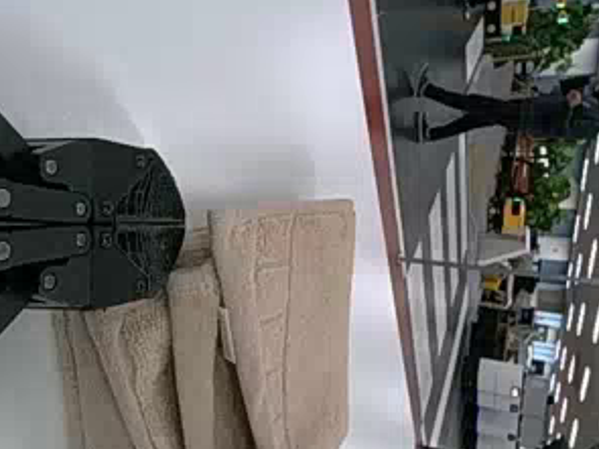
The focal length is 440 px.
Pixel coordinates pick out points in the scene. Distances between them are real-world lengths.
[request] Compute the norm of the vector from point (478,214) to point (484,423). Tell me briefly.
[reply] Approximately 3.95 meters.
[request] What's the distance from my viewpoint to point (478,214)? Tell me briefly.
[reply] Maybe 7.81 meters.
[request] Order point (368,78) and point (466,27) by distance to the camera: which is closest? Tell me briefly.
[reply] I'd say point (368,78).
